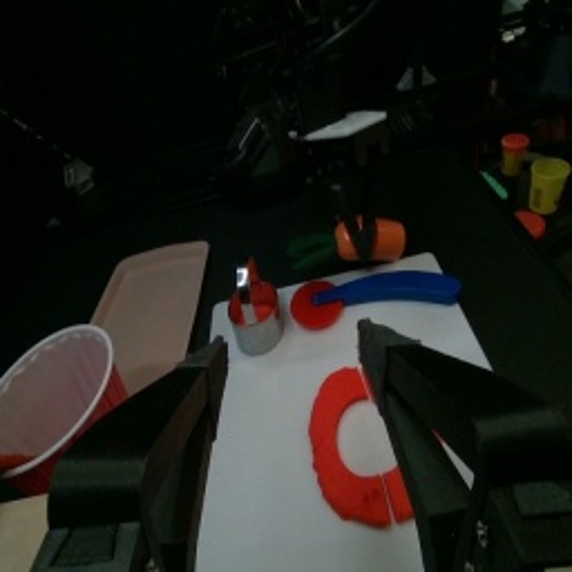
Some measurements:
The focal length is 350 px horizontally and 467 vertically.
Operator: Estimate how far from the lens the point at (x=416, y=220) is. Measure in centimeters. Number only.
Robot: 46.1
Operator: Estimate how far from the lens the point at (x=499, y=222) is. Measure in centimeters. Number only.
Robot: 42.5
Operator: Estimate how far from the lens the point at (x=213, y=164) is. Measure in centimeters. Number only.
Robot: 67.5
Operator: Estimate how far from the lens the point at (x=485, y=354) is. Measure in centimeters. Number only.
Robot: 32.2
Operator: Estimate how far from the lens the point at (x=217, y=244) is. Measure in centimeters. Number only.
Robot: 51.8
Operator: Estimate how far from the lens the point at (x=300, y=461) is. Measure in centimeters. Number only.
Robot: 29.1
